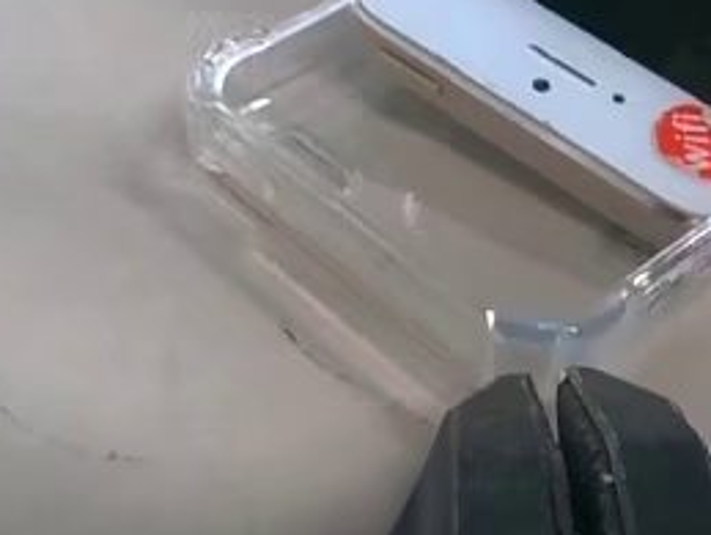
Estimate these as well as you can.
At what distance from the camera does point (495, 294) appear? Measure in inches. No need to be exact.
Estimated at 5 inches.
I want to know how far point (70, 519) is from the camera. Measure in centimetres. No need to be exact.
The camera is 10 centimetres from point (70, 519).
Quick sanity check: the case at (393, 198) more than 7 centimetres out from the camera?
yes
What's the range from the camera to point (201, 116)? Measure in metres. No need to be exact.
I'd say 0.13 metres.
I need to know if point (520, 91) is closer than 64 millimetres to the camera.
no
